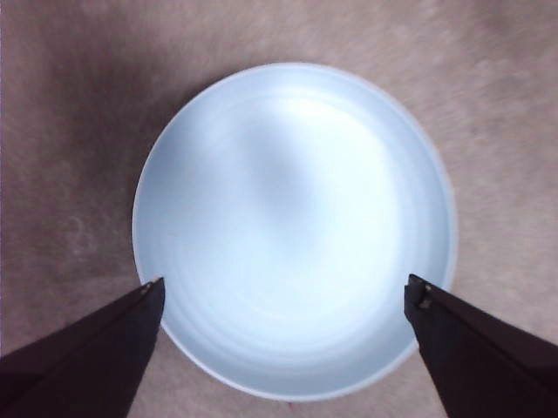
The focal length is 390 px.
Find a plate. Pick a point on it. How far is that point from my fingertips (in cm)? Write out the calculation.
Where the fingertips would meet: at (285, 289), depth ~ 13.3 cm
Plate: at (293, 193), depth ~ 26.3 cm
Forward = object depth - fingertip depth = 26.3 - 13.3 = 13.0 cm
Right of the fingertips ~ 0.5 cm
Down from the fingertips ~ -3.7 cm
Distance = sqrt(forward**2 + right**2 + down**2) = sqrt(13.0**2 + 0.5**2 + (-3.7)**2) = 13.5 cm
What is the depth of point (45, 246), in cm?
22.6
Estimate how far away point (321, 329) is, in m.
0.257
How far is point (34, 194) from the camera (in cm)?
22.8
